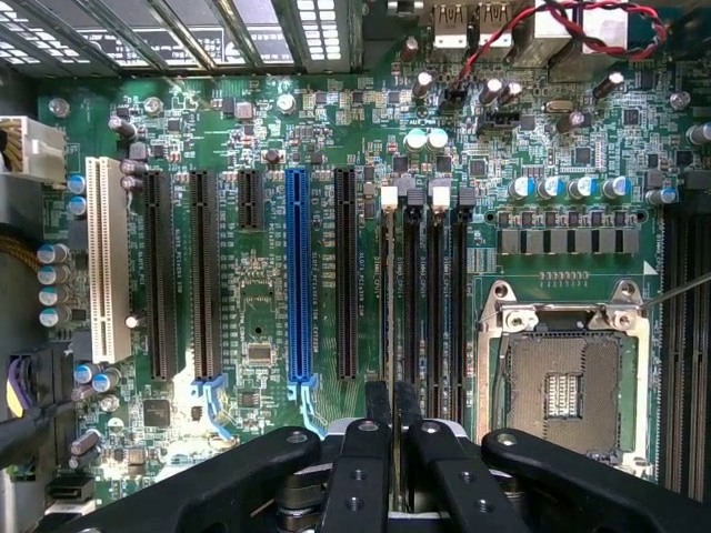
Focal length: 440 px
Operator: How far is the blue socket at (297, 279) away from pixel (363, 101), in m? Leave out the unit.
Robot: 0.082
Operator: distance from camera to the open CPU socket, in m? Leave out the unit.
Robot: 0.192
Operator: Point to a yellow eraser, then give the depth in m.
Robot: Not found
